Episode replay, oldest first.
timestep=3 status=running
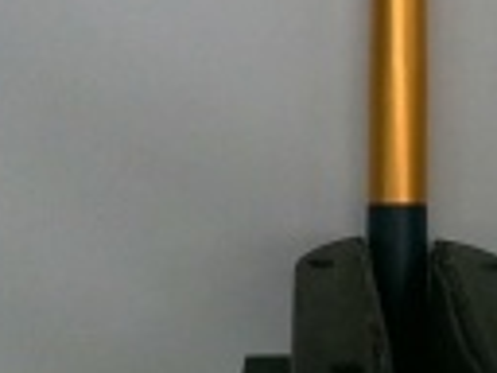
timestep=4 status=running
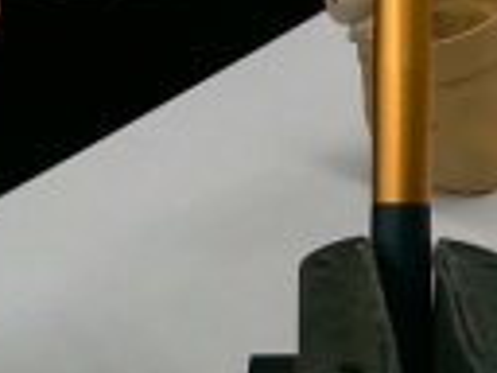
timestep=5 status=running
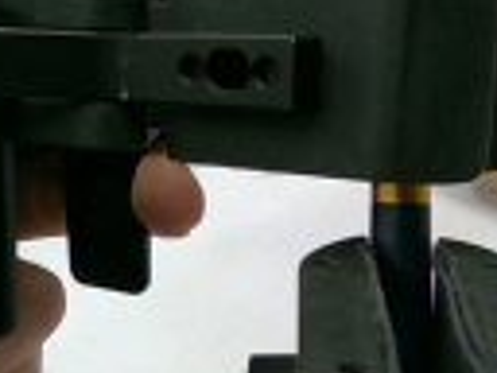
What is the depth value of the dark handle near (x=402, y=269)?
3.2 inches
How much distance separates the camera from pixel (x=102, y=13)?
4.6 inches
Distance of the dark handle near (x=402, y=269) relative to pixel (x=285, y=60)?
1.1 inches
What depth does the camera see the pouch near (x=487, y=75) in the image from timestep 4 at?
13.6 inches
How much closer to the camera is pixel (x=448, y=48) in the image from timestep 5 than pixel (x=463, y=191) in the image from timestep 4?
11.1 inches
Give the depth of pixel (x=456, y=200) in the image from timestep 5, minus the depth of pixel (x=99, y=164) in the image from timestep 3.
11.2 inches
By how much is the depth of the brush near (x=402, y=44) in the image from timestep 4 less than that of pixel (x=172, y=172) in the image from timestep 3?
1.0 inches
